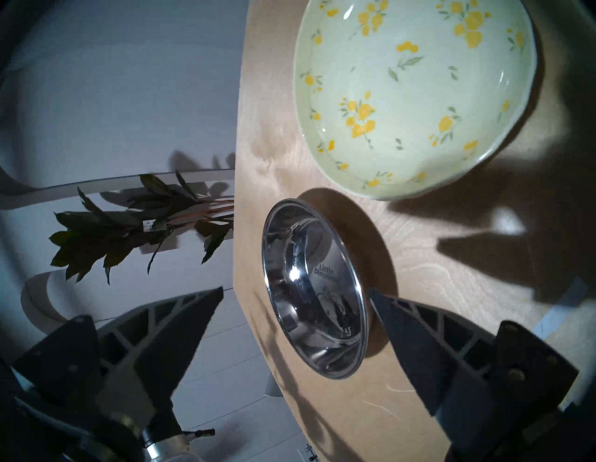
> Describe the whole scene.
A robot gripper with two dark jaws reaches toward a table holding a shiny round bowl and a pale dish decorated with yellow flowers. A leafy plant is visible beyond the table's edge, against a pale background. The view is turned on its side, and shadows fall across the table.
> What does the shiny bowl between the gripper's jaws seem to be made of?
Polished metal
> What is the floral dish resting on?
The floral dish is resting on a wooden tabletop.
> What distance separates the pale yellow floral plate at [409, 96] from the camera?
137 millimetres, roughly.
